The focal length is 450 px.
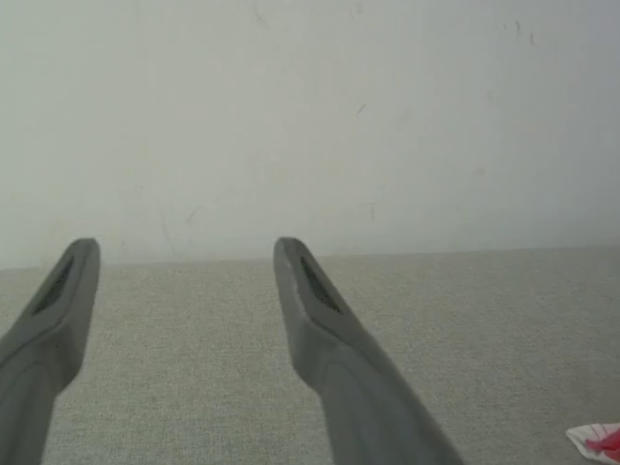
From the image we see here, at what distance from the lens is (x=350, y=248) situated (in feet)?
1.997

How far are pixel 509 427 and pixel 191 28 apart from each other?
403 millimetres

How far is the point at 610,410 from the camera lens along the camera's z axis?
0.278m

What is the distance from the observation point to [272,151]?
514 millimetres

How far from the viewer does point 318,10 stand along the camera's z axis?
0.444 meters

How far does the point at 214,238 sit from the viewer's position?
1.845ft

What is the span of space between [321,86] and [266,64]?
0.066 m

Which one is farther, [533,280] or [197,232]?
[197,232]

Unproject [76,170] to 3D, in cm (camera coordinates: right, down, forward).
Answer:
(-26.4, -6.9, 46.9)

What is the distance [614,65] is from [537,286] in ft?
1.115

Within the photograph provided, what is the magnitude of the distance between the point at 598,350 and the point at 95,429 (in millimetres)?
305

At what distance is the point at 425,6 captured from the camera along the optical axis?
0.470 meters

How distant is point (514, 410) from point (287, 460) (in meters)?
0.126

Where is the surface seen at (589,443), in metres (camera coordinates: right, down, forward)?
(0.134, 0.102, 0.259)

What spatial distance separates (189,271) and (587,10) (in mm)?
499

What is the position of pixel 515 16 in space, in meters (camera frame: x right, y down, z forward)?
(0.213, -0.227, 0.501)

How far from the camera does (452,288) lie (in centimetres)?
37.5

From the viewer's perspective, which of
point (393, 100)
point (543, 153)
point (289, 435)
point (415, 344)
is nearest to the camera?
point (289, 435)

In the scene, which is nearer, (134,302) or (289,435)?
(289,435)

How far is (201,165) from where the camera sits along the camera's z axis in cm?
50.3

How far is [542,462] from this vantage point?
25.2 centimetres

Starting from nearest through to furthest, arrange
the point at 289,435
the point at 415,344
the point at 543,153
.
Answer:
the point at 289,435 → the point at 415,344 → the point at 543,153

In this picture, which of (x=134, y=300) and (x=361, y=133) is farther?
(x=361, y=133)
